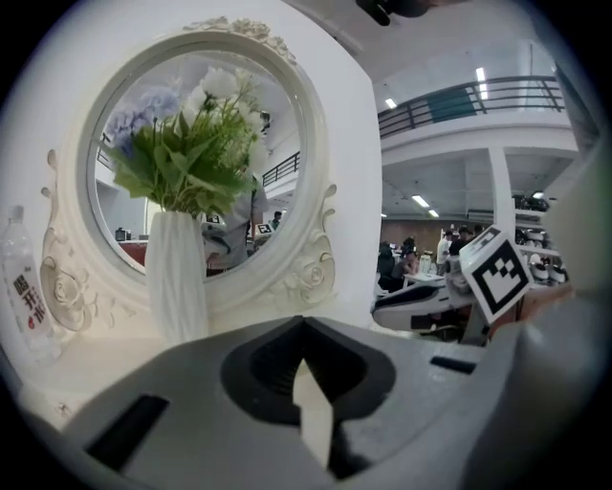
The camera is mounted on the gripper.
What's the depth of point (180, 263) in this frame? (Unit: cm) Reply in plain English. -> Somewhere near 12.7 cm.
What's the depth of point (349, 177) in this frame? (Unit: cm) Reply in plain English. -> Somewhere near 42.8 cm.
What's the depth of point (419, 278) in this frame? (Unit: cm) Reply in plain English. -> Somewhere near 210.1 cm.
